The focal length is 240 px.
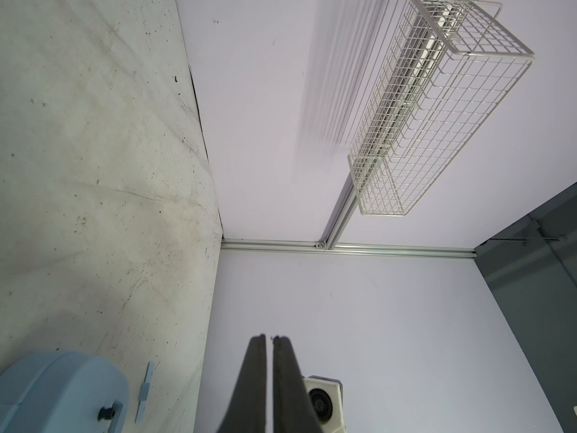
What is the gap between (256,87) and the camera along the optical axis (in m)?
0.431

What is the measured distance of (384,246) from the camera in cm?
92.4

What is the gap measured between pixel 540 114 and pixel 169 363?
0.791 meters

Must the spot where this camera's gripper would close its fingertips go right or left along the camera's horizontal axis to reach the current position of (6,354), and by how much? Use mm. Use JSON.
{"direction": "left", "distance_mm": 147}

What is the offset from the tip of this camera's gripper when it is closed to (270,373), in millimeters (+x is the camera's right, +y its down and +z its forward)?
(-46, 352, 574)

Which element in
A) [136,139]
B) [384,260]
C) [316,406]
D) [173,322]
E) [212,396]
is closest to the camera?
[316,406]

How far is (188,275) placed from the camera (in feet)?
1.498

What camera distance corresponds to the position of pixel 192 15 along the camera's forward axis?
0.338 m

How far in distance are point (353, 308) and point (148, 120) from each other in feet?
2.468

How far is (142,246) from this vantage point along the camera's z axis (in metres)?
0.268

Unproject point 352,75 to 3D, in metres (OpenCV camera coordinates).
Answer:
(0.110, -0.229, 0.427)

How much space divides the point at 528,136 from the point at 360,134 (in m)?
0.354

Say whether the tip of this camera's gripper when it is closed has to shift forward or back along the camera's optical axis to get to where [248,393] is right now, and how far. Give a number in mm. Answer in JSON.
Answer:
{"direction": "back", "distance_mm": 30}

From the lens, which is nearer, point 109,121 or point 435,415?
point 109,121

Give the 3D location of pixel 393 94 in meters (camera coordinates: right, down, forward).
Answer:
(0.183, -0.201, 0.437)

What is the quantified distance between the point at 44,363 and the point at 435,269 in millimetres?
1041

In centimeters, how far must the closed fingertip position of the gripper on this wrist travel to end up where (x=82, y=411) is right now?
12.7

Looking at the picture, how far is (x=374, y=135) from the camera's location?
51.1cm

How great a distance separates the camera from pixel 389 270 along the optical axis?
896 mm

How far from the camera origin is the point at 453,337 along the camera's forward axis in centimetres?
78.9

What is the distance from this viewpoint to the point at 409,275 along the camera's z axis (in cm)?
89.5

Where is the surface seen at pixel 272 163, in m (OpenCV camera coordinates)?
(-0.042, -0.119, 0.584)

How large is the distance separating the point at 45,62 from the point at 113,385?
19.8 centimetres

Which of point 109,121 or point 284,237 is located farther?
point 284,237

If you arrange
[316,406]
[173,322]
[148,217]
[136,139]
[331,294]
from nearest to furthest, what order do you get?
[316,406] < [136,139] < [148,217] < [173,322] < [331,294]

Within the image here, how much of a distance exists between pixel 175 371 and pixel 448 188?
739mm

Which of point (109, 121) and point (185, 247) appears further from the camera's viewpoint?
point (185, 247)
